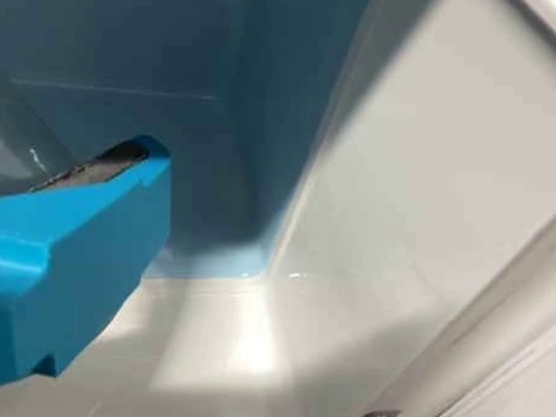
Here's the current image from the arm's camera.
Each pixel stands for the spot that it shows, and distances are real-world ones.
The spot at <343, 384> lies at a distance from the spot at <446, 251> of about 6.4 cm.
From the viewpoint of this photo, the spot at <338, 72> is 16.4 cm away.
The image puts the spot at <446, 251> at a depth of 11.2 cm.
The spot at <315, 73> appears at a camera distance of 18.1 cm.
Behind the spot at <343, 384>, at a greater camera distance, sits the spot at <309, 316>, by 2.5 cm.
